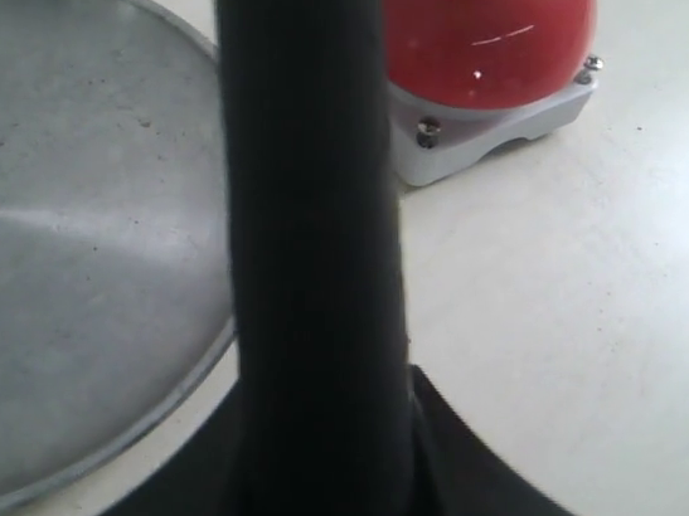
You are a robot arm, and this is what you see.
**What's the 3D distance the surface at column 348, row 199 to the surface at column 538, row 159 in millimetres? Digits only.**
210

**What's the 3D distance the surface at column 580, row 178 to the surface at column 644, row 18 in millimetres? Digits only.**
108

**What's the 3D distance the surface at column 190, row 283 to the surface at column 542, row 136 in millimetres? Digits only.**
156

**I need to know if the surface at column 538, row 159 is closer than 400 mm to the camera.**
Yes

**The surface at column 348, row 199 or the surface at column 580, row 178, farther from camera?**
surface at column 580, row 178

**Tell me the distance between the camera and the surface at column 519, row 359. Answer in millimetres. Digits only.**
216

